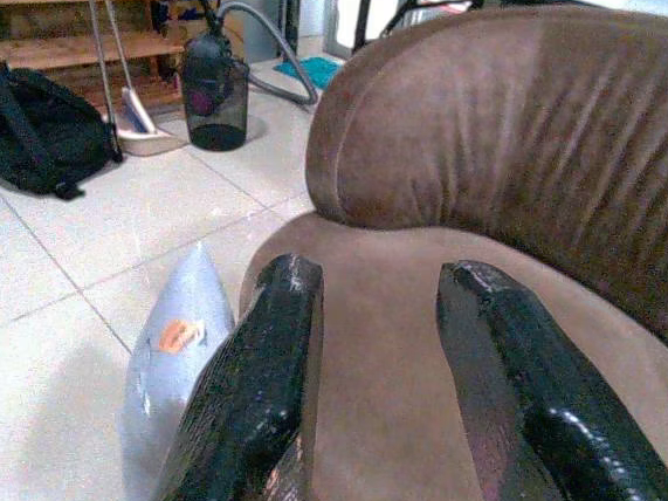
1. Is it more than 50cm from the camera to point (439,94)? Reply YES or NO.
YES.
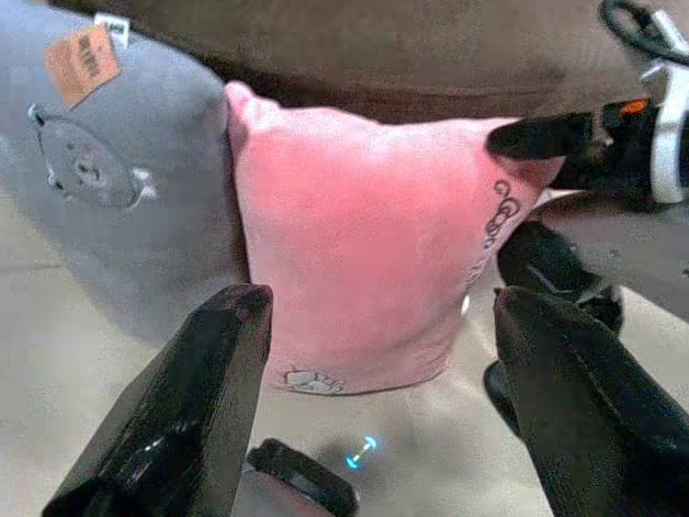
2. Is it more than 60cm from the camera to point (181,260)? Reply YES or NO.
NO.
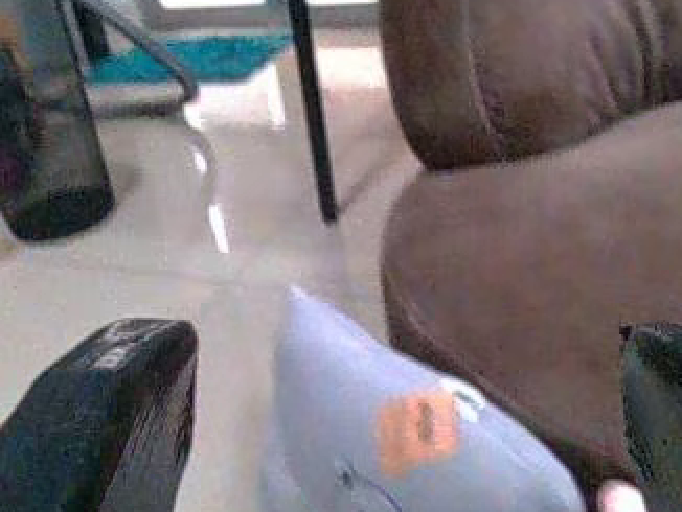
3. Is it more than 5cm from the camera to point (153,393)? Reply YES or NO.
YES.
